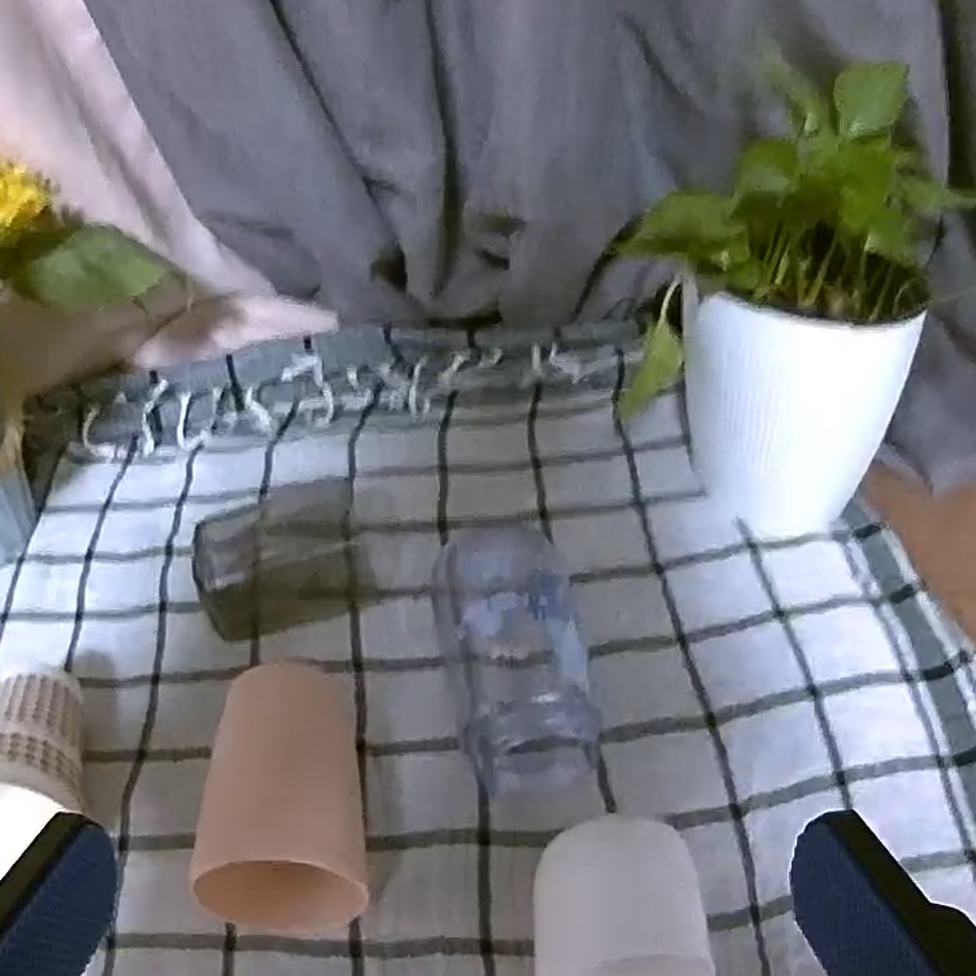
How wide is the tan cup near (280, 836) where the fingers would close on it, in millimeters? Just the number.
65
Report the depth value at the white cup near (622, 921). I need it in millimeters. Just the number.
271
